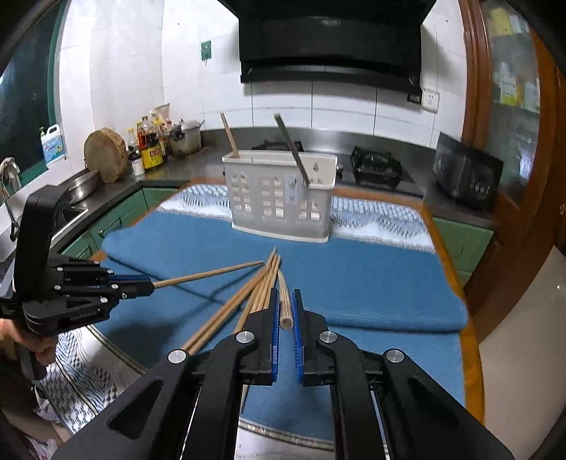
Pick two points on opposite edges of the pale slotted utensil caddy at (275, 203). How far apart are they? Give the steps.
Physical span ~ 15.9 cm
Edges: (273, 236), (280, 151)
Apparent span = sqrt((280 - 273)**2 + (236 - 151)**2) = 85 px
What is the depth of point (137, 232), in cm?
42.1
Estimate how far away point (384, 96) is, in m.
0.813
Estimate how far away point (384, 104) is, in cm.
83.7
